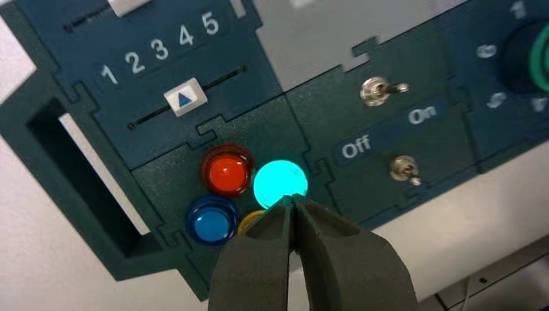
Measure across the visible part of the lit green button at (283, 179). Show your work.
Actual span ≈ 3.3 cm
Opposite edges: (253, 190), (304, 172)
Span in the image = √((304 - 253)² + (190 - 172)²) = 54 px
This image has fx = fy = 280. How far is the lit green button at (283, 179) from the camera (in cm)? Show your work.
Depth = focal length × actual span / span in the image = 280 × 3.3 / 54 = 17.1 cm
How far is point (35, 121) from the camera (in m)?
0.152
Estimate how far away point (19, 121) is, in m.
0.147
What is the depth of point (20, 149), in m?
0.151
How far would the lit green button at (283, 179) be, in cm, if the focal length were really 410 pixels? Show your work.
Depth = focal length × actual span / span in the image = 410 × 3.3 / 54 = 25.1 cm
